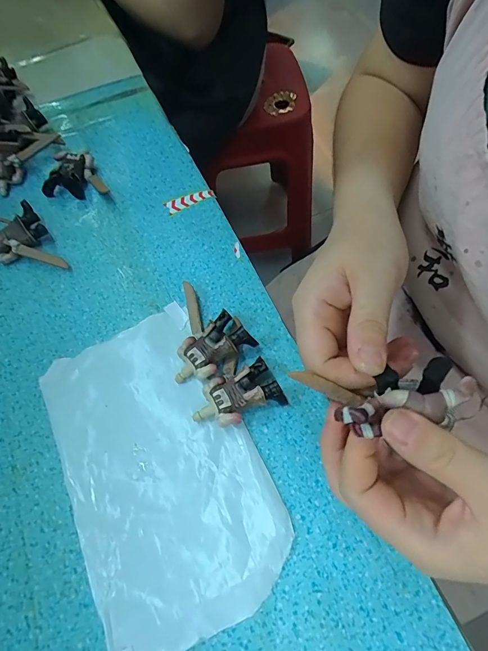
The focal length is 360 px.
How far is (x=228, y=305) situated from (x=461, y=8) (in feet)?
0.764

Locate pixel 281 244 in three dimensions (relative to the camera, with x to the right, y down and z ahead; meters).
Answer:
(0.111, -0.237, 1.045)

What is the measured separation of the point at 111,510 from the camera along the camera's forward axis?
0.226m

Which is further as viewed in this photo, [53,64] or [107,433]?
[53,64]

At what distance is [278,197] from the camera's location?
1358 millimetres

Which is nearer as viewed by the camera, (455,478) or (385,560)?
(455,478)

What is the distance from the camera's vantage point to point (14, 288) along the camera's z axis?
29.9cm

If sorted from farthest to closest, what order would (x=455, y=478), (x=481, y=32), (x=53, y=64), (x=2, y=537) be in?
(x=53, y=64) → (x=2, y=537) → (x=481, y=32) → (x=455, y=478)

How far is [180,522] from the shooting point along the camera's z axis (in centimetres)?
22.0

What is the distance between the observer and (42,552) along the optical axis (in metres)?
0.217

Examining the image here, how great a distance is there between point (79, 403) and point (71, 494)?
5.9 cm

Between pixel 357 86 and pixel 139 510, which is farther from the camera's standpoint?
pixel 357 86

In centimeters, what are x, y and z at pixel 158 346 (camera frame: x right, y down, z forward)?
(-6.4, 1.6, 27.1)

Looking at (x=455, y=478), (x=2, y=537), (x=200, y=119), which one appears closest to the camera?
(x=455, y=478)

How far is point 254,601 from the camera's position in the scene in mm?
200

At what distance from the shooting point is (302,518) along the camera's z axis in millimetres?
219

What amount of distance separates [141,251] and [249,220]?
106.0cm

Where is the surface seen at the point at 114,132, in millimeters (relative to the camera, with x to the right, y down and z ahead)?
(-136, -202, 376)

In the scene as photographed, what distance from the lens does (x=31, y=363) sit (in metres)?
0.270

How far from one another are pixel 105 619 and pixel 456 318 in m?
0.294

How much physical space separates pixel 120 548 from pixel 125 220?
0.844ft

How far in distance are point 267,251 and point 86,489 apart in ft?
2.886

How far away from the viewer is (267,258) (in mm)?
1047
